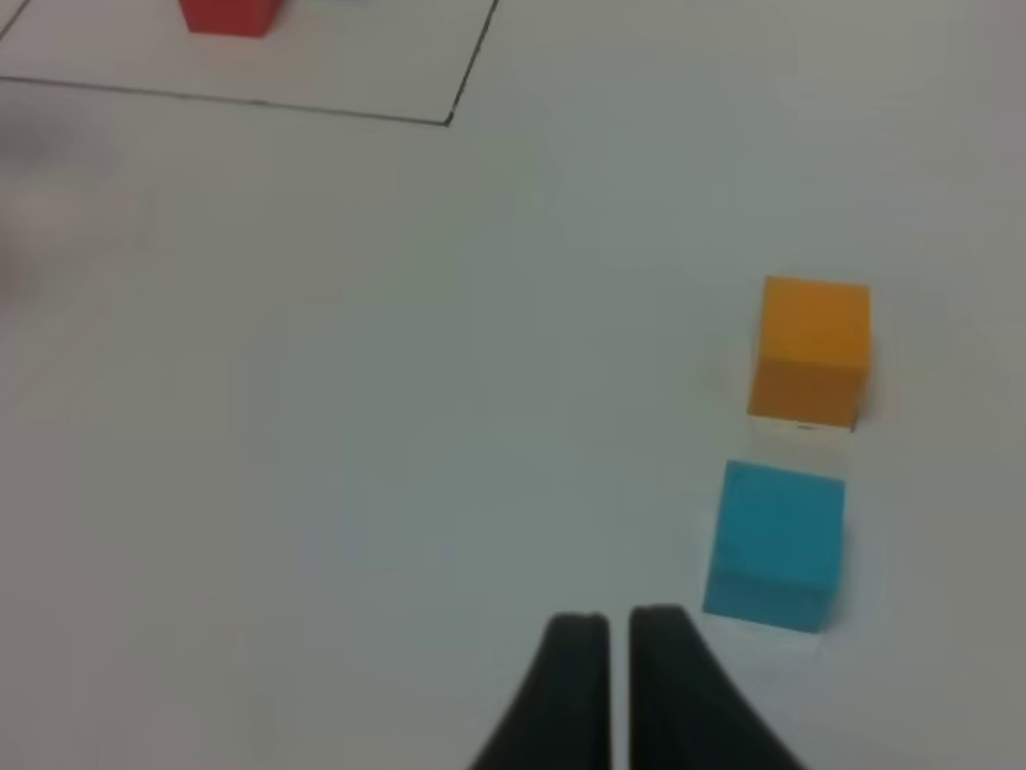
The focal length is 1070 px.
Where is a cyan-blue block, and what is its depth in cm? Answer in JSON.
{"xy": [777, 551], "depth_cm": 35.0}
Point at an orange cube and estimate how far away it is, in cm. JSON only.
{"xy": [813, 364], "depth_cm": 39.3}
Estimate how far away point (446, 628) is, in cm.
37.2
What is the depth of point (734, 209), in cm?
48.9
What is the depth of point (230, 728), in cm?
35.2
